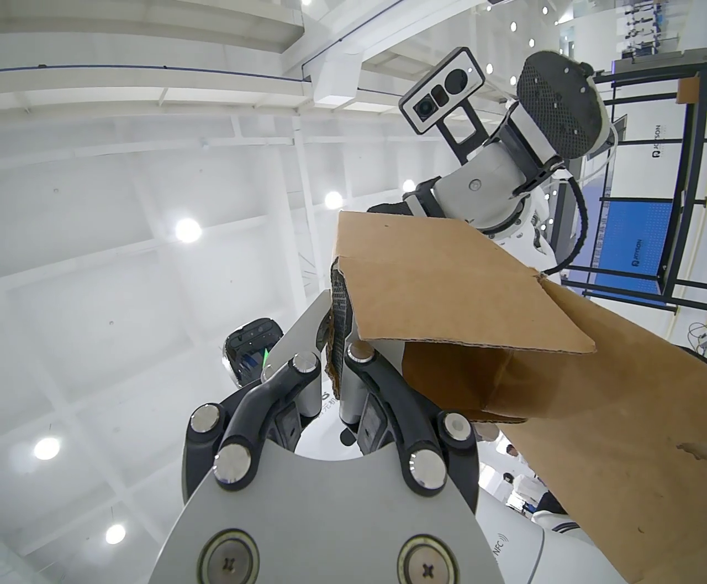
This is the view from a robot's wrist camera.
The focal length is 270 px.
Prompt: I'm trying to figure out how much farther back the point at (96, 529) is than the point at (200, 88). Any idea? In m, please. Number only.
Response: 0.60

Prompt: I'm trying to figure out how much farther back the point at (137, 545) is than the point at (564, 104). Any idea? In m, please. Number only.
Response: 3.34

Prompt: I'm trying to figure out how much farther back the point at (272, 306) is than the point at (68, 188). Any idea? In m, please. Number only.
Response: 1.28

